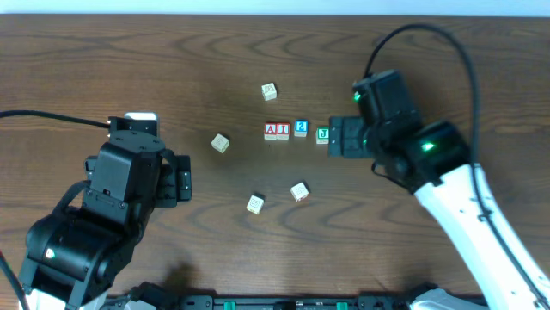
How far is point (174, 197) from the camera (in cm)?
53.7
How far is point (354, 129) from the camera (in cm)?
61.8
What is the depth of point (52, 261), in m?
0.354
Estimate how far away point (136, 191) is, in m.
0.412
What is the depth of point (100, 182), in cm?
39.2
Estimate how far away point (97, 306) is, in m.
0.388
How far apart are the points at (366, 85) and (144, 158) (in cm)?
28.5
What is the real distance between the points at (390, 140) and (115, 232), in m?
0.334
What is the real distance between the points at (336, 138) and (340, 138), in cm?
0.7
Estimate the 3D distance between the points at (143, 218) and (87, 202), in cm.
6.2
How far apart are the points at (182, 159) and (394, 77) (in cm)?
30.1
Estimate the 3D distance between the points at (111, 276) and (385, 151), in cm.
33.5
